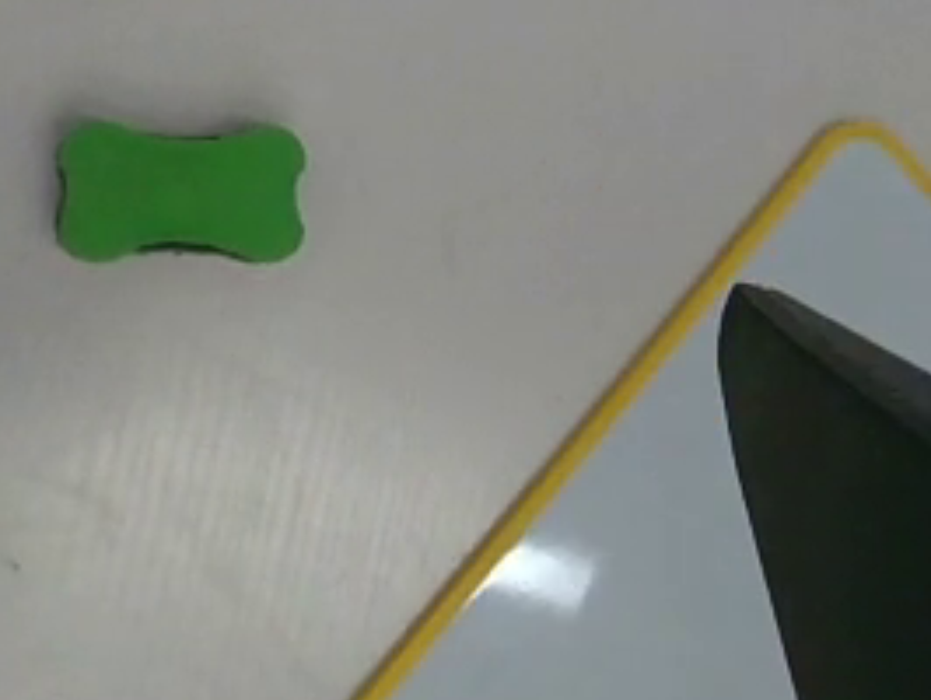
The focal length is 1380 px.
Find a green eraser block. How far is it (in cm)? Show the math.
Location: (148, 190)
Edges: (61, 192), (295, 192)
Size in the image = 295 − 61 = 234 px
Real size ≈ 6.8 cm
Depth = focal length × real size ÷ size in the image = 1380 × 6.8 ÷ 234 = 40.1 cm
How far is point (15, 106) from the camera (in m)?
0.405
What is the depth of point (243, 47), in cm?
42.5
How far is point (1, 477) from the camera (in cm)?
39.4
